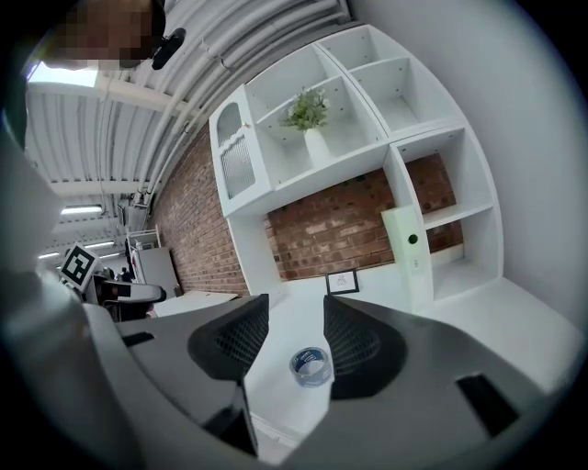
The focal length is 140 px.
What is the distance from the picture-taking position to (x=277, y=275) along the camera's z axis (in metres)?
0.831

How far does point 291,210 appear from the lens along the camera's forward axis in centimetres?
83.0

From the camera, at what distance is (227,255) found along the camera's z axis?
1172mm

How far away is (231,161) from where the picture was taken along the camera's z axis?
575 millimetres

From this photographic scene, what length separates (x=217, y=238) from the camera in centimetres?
121.4

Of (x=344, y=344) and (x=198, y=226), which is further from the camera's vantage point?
(x=198, y=226)

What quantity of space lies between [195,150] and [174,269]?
2014mm

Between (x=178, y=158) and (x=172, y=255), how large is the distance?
5.427 feet

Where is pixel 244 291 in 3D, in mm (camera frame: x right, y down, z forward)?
(-439, 536, 1122)

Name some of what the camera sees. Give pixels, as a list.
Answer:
- tape (310, 364)

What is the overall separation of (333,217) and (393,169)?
15.31 inches

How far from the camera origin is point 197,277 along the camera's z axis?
156.0 cm

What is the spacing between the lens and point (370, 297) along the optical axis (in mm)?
513

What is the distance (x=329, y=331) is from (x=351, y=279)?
1.976 feet

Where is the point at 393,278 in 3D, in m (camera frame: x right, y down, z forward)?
(0.443, 0.218, 0.531)

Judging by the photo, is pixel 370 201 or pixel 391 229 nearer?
pixel 391 229

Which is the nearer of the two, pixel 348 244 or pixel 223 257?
pixel 348 244

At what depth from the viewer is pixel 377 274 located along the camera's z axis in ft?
1.878
